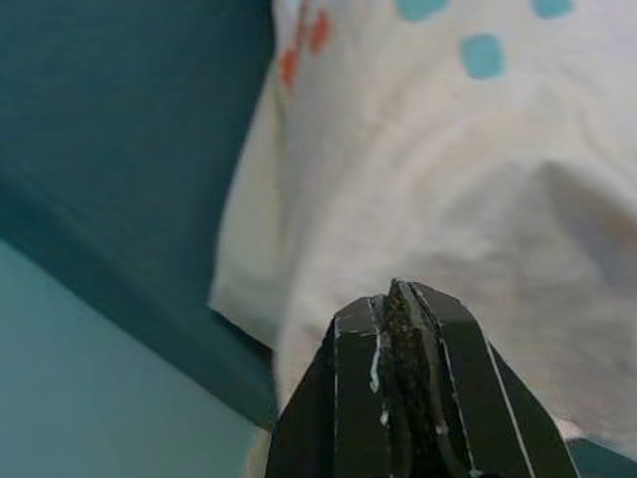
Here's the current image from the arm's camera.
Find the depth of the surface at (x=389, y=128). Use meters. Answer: Approx. 0.245m.
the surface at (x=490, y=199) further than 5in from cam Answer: Yes.
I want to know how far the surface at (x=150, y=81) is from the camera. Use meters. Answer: Approx. 0.434m.
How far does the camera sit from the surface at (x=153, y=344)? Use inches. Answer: Approx. 21.8in.
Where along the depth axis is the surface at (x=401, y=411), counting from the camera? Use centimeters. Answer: Approx. 6.9cm.
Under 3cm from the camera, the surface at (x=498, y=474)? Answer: No.
